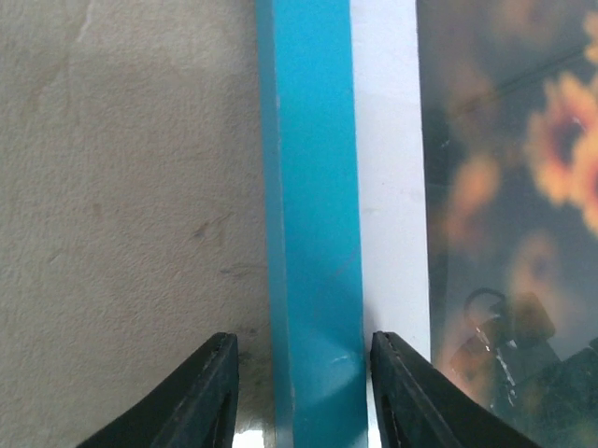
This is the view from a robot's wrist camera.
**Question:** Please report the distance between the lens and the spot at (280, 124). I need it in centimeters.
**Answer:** Looks like 8.0 cm.

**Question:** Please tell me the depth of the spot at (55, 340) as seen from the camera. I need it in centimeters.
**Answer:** That's 8.6 cm.

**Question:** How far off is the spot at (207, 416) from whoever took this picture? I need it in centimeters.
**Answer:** That's 7.3 cm.

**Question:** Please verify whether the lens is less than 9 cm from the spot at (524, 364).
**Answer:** No.

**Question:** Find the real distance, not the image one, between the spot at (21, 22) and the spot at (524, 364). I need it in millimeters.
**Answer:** roughly 166 mm

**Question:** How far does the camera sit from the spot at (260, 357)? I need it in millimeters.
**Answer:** Roughly 101 mm from the viewpoint.

